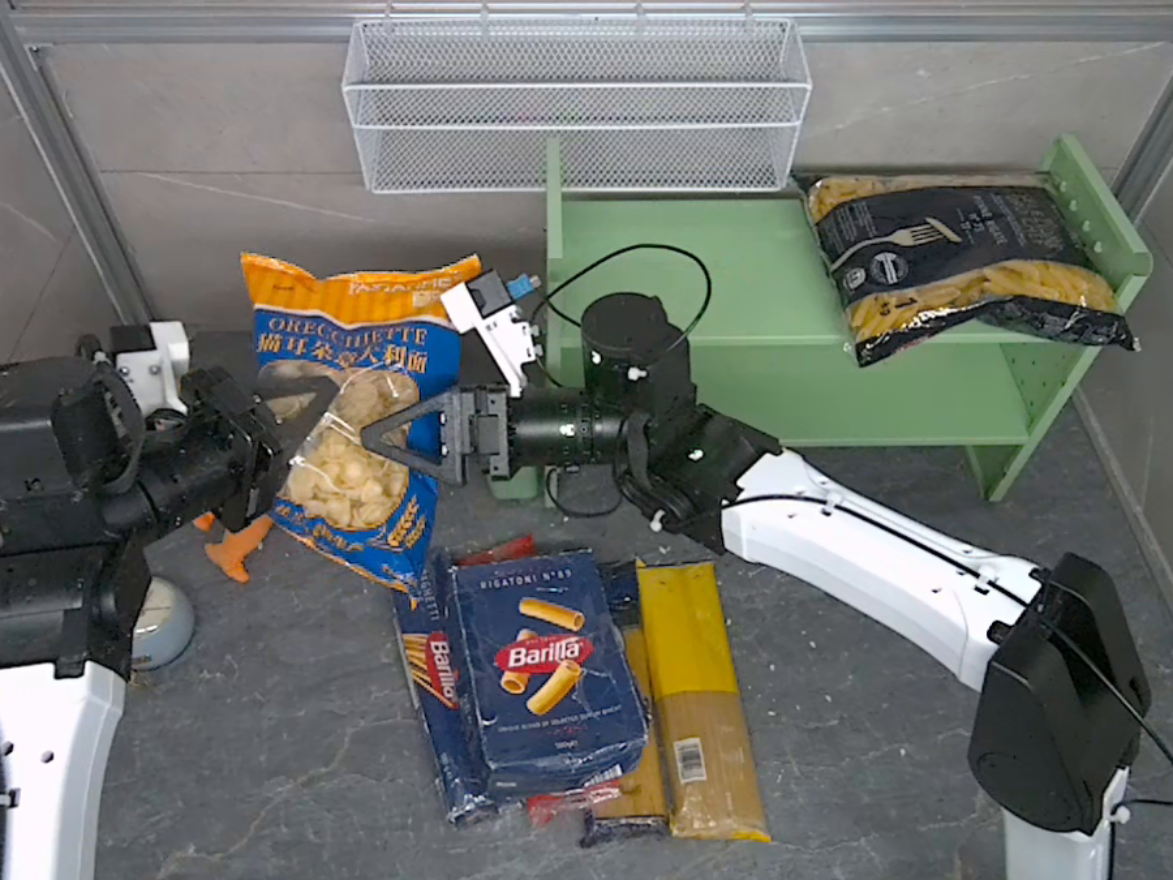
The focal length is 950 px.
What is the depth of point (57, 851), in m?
0.409
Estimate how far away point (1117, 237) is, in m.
0.817
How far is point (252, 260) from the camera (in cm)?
71.9
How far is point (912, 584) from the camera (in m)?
0.526
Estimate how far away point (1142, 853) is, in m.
0.832
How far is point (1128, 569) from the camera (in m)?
1.019
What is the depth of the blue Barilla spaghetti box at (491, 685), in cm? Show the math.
Opposite edges: (491, 571), (491, 799)
Real size ≈ 20.0 cm
Apparent size = 799 - 571 = 228 px
Distance = focal length × real size / apparent size = 950 × 20.0 / 228 = 83.3 cm
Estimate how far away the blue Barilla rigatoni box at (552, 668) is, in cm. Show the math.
Opposite edges: (531, 551), (572, 785)
Real size ≈ 21.2 cm
Apparent size = √((572 - 531)² + (785 - 551)²) = 238 px
Distance = focal length × real size / apparent size = 950 × 21.2 / 238 = 84.6 cm
